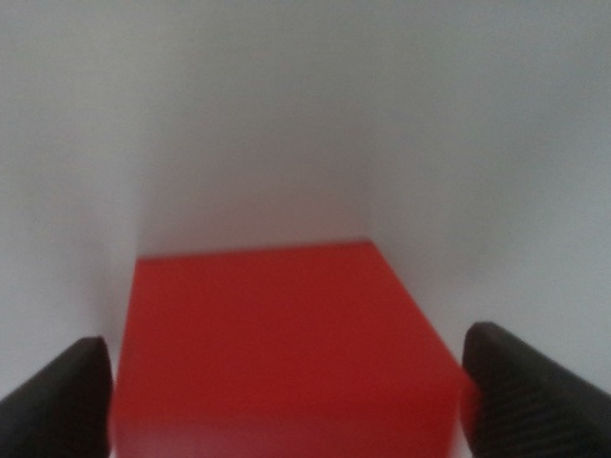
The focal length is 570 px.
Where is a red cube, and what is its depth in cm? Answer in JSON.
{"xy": [280, 350], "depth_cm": 10.1}
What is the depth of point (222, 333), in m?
0.104
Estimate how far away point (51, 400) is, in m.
0.091
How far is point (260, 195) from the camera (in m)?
0.127
